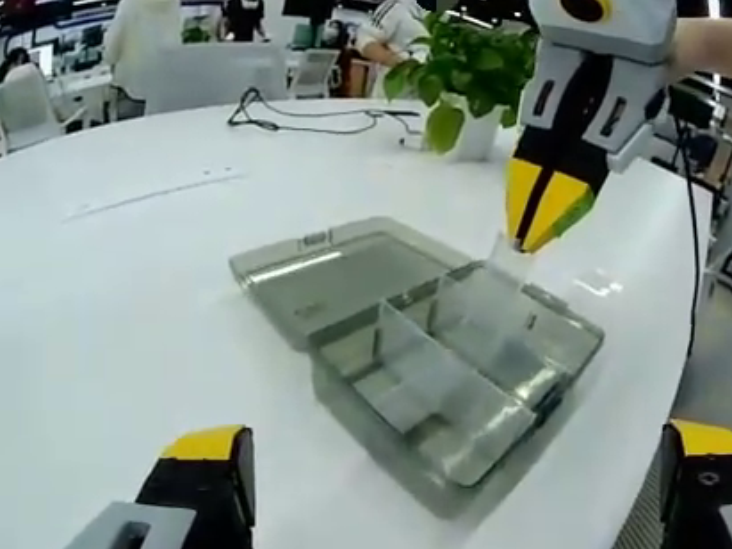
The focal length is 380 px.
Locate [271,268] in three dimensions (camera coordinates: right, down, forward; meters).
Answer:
(-0.073, -0.004, 0.281)

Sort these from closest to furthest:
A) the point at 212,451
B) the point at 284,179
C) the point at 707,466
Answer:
the point at 707,466 < the point at 212,451 < the point at 284,179

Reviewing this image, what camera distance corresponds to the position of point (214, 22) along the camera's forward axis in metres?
4.283

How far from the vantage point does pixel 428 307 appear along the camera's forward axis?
0.866 feet

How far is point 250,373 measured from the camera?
0.754 ft

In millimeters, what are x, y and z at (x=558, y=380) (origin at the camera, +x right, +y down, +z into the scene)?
(106, 62, 186)

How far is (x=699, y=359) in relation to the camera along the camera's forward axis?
0.817ft

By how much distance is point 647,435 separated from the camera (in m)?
0.191

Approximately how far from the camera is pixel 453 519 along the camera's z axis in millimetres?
157

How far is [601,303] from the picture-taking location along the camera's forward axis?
1.072 ft

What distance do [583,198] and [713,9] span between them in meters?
5.042

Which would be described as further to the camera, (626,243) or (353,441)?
(626,243)

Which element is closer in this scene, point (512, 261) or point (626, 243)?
point (512, 261)

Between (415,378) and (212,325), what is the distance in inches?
5.98

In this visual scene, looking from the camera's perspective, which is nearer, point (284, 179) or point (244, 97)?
point (284, 179)

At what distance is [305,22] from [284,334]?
3.926 m

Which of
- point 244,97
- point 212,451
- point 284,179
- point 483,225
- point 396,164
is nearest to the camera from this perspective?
point 212,451

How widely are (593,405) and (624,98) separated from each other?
0.205 meters

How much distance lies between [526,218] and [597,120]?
67 millimetres

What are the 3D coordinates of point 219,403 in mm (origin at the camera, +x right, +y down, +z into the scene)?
(-92, 76, 207)

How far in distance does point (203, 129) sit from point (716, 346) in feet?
3.072

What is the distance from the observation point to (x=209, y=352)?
240mm

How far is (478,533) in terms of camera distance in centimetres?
14.9
